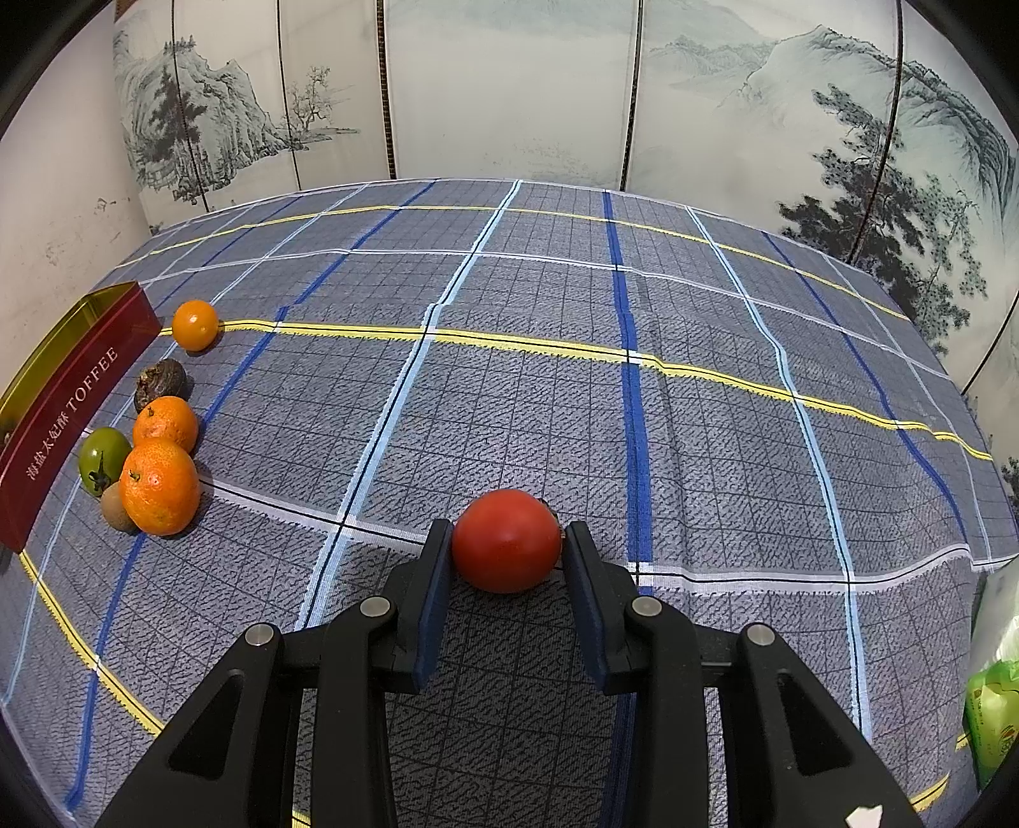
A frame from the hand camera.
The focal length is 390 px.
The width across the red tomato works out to 0.03 m.
